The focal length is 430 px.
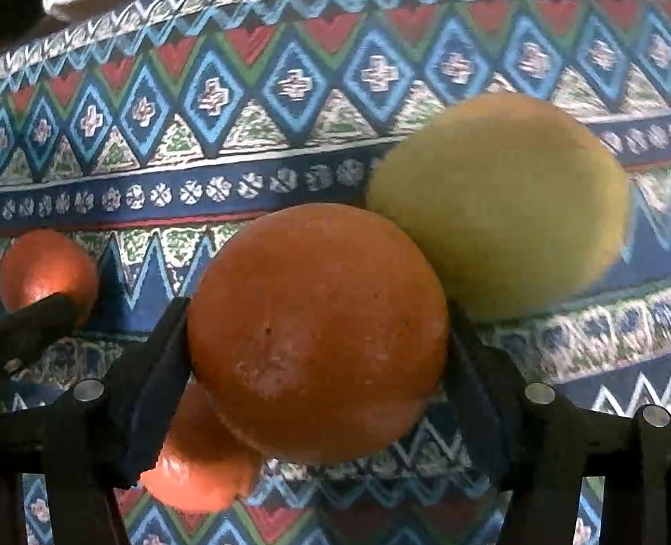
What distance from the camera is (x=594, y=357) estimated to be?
0.473 feet

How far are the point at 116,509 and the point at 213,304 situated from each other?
0.168 ft

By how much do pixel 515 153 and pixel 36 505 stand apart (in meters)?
0.26

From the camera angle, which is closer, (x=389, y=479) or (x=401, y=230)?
(x=401, y=230)

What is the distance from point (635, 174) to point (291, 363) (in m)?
0.16

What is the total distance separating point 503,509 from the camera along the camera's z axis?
141 millimetres

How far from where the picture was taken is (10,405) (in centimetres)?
16.9

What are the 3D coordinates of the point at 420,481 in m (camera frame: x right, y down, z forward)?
(0.033, 0.081, 0.149)

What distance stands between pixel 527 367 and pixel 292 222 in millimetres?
108

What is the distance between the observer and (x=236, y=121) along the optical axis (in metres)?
0.17

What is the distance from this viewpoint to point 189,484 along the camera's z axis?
0.397 ft

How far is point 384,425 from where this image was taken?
91 mm

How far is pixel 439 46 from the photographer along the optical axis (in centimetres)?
15.8

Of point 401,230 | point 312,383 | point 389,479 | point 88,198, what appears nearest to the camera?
point 312,383

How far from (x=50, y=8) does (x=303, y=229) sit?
38.3 cm

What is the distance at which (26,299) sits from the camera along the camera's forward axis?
13.7 centimetres

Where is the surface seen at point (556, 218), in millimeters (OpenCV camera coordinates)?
(56, -12, 98)

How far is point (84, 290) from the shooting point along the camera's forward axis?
152 mm

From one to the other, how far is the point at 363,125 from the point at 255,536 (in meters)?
0.17

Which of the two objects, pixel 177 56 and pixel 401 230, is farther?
pixel 177 56

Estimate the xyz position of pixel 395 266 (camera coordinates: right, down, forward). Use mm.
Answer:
(13, -1, 92)

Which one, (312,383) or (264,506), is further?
(264,506)

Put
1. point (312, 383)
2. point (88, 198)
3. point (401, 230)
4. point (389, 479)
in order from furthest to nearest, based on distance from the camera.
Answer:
point (88, 198), point (389, 479), point (401, 230), point (312, 383)
